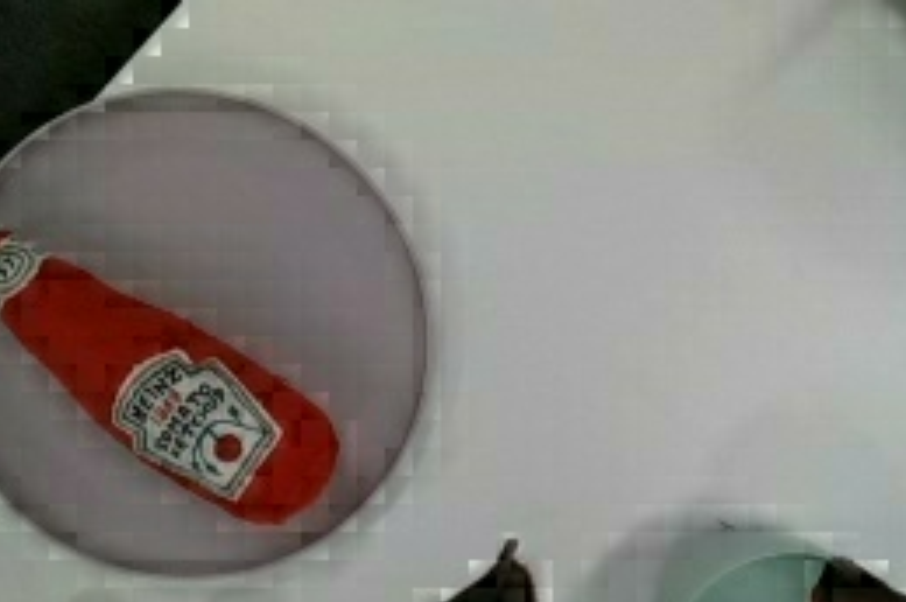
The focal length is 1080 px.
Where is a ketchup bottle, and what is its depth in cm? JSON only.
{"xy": [211, 418], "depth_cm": 49.6}
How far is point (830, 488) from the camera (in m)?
0.58
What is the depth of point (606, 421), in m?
0.57
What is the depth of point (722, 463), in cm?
57.9
